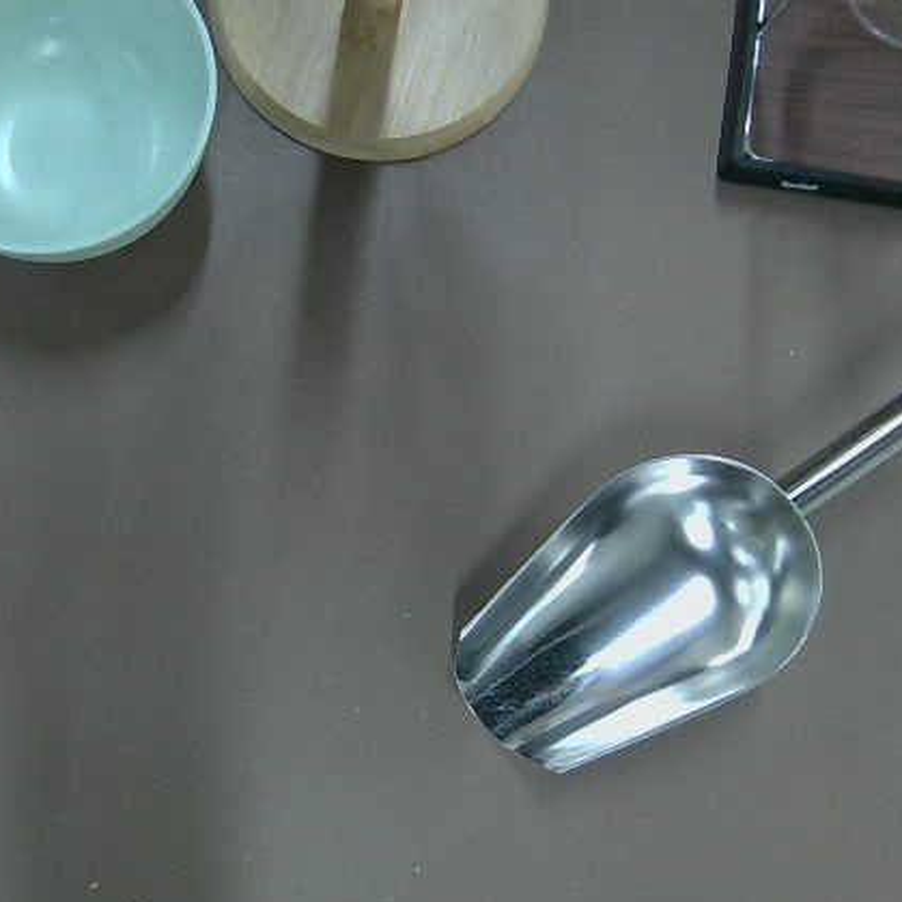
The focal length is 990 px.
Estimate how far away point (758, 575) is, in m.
0.39
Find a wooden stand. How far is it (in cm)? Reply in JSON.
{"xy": [379, 65], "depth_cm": 43.4}
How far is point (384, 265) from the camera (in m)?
0.44
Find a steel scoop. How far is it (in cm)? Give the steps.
Location: (649, 614)
Edge pixels: (694, 455), (790, 657)
Size in the image = √((790 - 694)² + (657 - 455)²) = 224 px
Actual size ≈ 8.6 cm
Distance from the camera = focal length · actual size / size in the image = 990 · 8.6 / 224 = 38.0 cm
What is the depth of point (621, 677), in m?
0.40
